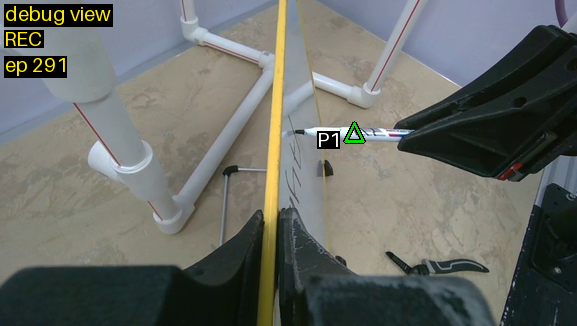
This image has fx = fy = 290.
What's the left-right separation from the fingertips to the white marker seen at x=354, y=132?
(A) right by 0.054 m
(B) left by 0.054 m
(A) right by 0.054 m
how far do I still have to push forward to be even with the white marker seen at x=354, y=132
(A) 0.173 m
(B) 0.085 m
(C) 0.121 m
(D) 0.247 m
(B) 0.085 m
